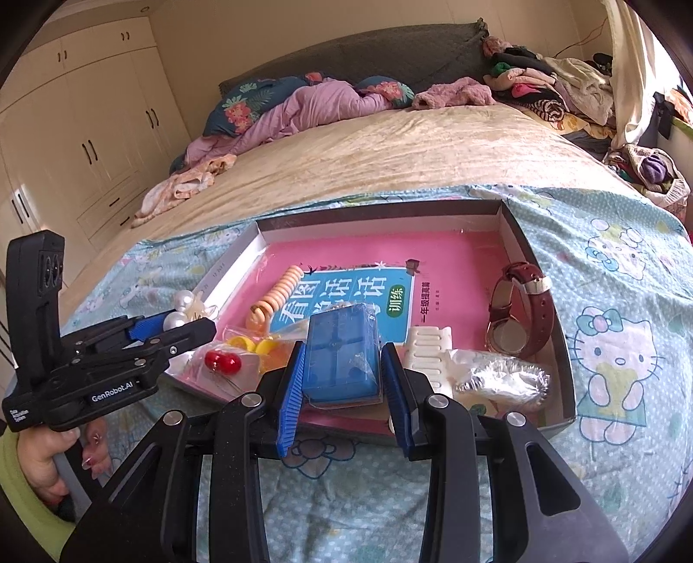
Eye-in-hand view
1. If you measured from the camera, would the spot at 392,84 or the spot at 429,121 be closer? Reply in plain English.
The closer one is the spot at 429,121.
2. Which of the spot at 272,204 and the spot at 558,273 is at the greater distance from the camera? Reply in plain English.
The farther one is the spot at 272,204.
3. How far does the spot at 390,441 lie from the point of view of this shot? Reply in plain English.
Roughly 11.7cm.
4. Need depth of the spot at 313,77 from the camera. Reply in plain English.
135.0cm.
5. Estimate how far from the lens the spot at 127,293 is. Reply in plain English.
Somewhere near 37.2cm.
6. How far apart are the spot at 558,273 and the spot at 392,84 in real space, point to point? Reply in plain English.
Best guess: 138.4cm.
7. Distance of the spot at 272,204 relative to the spot at 429,121? Reply in plain English.
Around 67.5cm, point to point.
